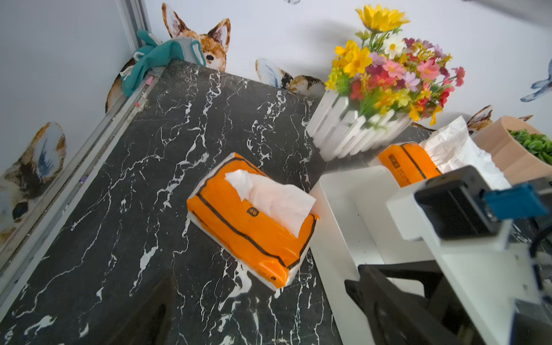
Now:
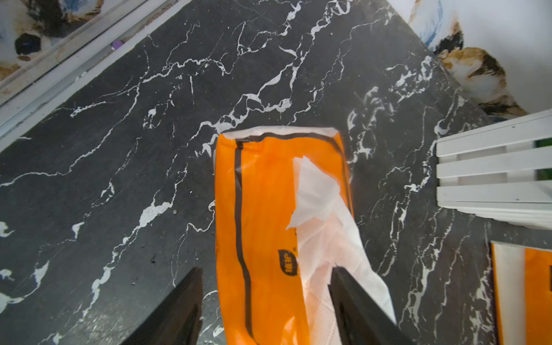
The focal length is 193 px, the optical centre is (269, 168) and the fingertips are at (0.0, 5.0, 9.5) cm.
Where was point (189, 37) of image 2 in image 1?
[130, 151]
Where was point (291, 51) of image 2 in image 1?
[195, 128]
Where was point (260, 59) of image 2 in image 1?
[178, 141]
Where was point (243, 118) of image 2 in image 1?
[182, 176]
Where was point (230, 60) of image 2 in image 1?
[160, 150]
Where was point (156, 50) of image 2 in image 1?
[112, 168]
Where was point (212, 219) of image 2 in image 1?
[187, 241]
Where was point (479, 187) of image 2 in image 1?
[331, 140]
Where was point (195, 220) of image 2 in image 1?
[177, 247]
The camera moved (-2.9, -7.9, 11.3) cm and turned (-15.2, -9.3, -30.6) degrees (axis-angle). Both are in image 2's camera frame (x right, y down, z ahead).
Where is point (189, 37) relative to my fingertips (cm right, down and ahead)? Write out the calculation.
Same point in image 1: (130, 151)
Lens distortion: small, but non-square pixels can throw off triangulation
Depth ≈ 19.5 cm
Right of the camera ≈ -8.1 cm
Down from the camera ≈ -12.4 cm
Offset = (right, down, depth) - fingertips = (-8.1, -12.4, 19.5) - (0.0, 5.0, 9.5) = (-8.1, -17.4, 10.0) cm
Between the fingers? no
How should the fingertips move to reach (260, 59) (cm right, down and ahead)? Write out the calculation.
Same point in image 1: (178, 141)
Lens distortion: small
With the camera's turn undone = (178, 141) rotated by (15.2, 9.3, 30.6) degrees = (246, 53)
Shift in x = 246 - 260 = -14 px
Pixels from centre = 246 - 269 = -23 px
Depth = (focal length * move right - pixels from centre * move ahead) / shift = (193 * (-2.9) - (-23) * 11.3) / (-14) = (-559.7 - (-259.9)) / (-14) = -299.8 / (-14) = 21.4 cm
Right of the camera ≈ -1.1 cm
Down from the camera ≈ -11.4 cm
Offset = (right, down, depth) - fingertips = (-1.1, -11.4, 21.4) - (0.0, 5.0, 9.5) = (-1.1, -16.4, 11.9) cm
Between the fingers? no
